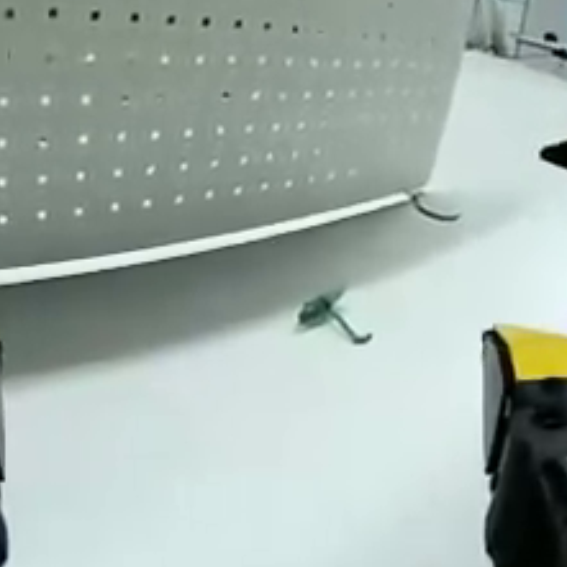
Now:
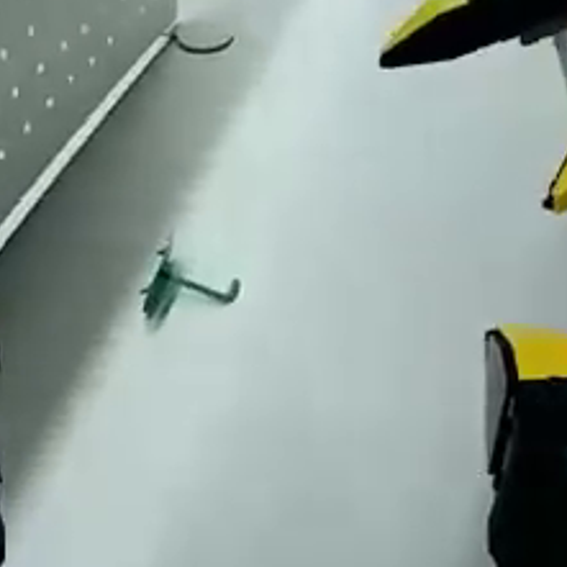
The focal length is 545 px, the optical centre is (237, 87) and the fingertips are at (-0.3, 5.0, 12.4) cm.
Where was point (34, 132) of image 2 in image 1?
[268, 192]
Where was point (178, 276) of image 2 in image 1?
[335, 312]
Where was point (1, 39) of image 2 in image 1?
[280, 116]
